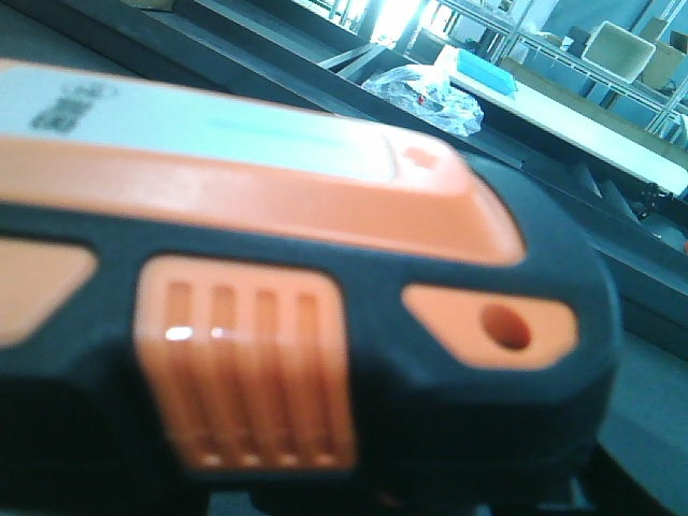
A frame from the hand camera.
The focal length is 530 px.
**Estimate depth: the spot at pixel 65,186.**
6 cm.

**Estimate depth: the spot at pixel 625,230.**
90 cm.

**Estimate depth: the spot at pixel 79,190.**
6 cm.

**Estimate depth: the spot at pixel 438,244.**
7 cm.

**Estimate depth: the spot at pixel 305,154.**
8 cm.

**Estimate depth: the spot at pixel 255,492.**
7 cm.

